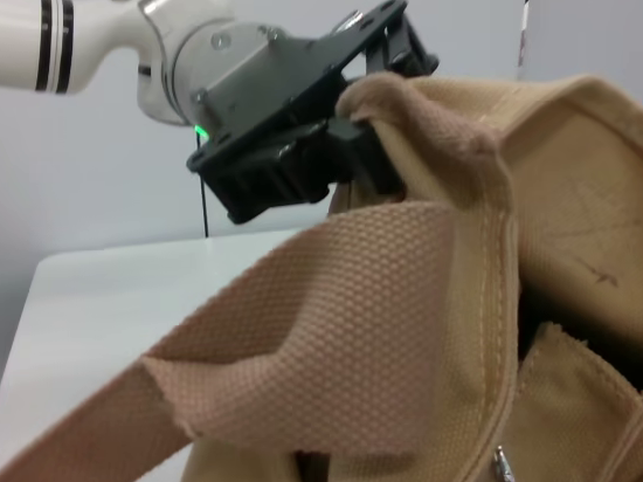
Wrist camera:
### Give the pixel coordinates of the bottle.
Not visible

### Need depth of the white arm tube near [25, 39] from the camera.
~416 mm

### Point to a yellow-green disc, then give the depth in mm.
Not visible

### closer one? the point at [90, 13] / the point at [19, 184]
The point at [90, 13]

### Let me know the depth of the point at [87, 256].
~819 mm

